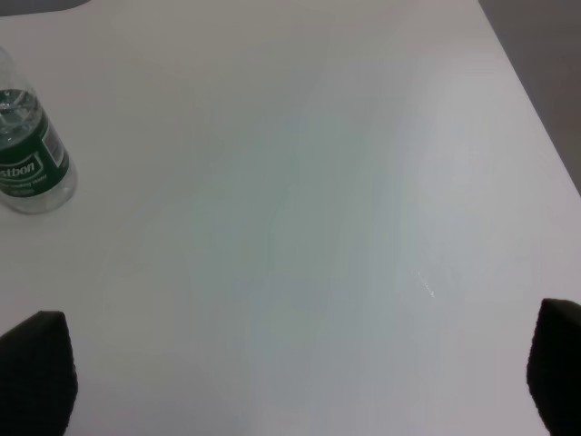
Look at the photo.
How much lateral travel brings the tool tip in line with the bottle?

left by 169 mm

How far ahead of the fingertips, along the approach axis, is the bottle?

252 mm

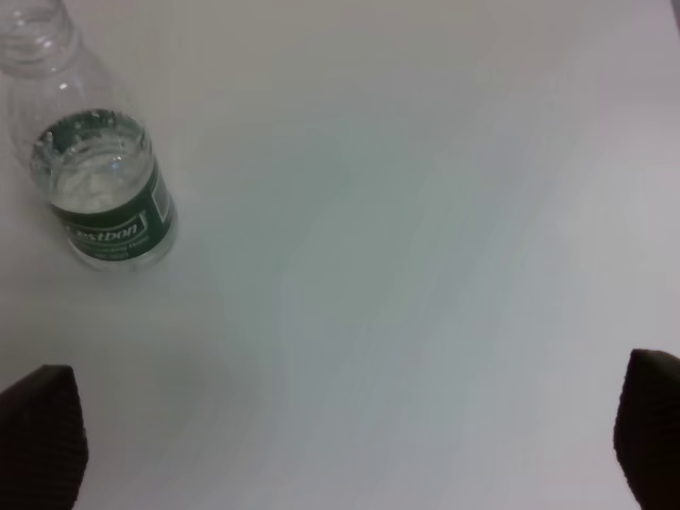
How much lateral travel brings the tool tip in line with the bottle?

left by 115 mm

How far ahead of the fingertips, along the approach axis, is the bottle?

180 mm

